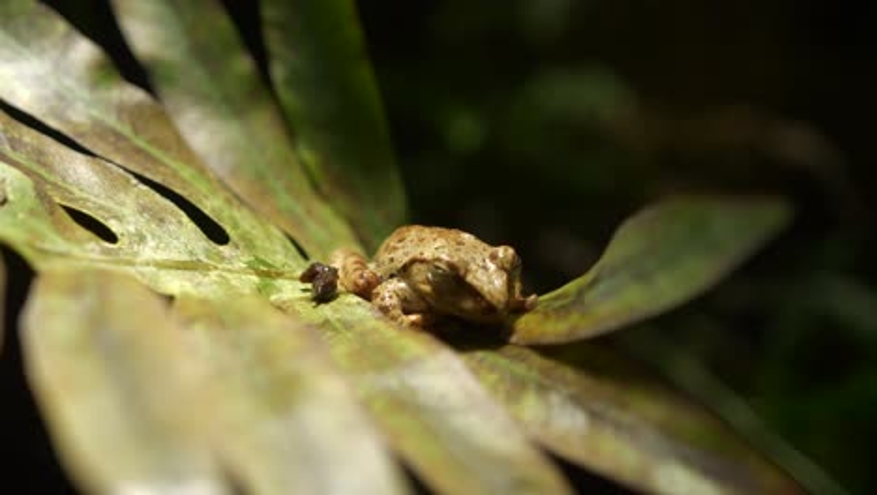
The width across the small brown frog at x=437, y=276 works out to 1.3cm.
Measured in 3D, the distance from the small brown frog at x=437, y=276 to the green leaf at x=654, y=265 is 4.2cm.
